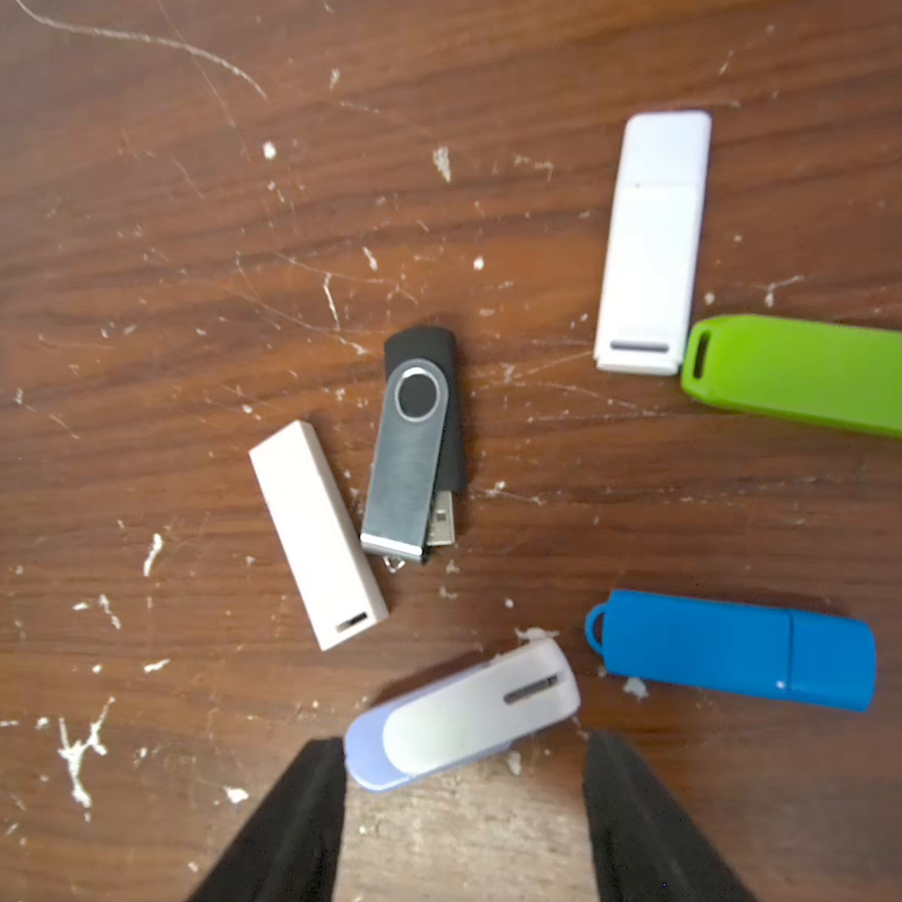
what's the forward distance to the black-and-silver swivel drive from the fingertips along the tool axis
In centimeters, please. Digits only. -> 6.2
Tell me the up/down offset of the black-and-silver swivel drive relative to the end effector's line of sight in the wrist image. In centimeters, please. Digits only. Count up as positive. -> 3.3
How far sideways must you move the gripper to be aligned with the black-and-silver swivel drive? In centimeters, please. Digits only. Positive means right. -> -0.9
